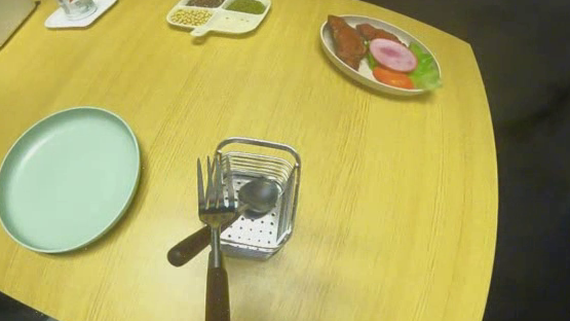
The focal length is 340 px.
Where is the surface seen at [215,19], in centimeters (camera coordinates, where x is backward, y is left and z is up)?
(-51.7, 9.7, 28.2)

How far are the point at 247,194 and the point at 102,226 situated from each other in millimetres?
169

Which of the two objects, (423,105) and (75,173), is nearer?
(75,173)

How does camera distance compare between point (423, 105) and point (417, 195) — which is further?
point (423, 105)

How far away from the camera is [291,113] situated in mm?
445

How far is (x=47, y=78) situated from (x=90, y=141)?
0.205 m

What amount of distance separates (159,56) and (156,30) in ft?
0.279

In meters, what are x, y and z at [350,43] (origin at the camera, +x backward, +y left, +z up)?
(-0.497, -0.109, 0.216)

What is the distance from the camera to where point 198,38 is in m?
0.510

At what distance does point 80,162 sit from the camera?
372mm

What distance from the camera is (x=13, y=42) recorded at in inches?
19.97

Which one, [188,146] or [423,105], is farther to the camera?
[423,105]

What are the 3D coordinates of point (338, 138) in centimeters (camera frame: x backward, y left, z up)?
(-43.4, -6.9, 3.5)

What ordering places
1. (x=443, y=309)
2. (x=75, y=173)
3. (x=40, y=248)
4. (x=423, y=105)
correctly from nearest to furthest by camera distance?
(x=40, y=248), (x=443, y=309), (x=75, y=173), (x=423, y=105)

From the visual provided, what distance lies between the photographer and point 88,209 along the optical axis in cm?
34.4

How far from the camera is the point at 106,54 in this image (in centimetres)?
48.3

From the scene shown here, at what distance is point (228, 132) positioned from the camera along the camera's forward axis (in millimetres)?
420

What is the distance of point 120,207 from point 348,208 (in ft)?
0.853

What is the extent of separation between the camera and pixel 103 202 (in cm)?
34.9

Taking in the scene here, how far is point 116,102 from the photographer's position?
431 mm

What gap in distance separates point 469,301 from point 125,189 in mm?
447

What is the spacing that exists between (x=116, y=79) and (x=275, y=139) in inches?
10.23

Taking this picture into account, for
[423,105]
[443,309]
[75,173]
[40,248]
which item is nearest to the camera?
[40,248]
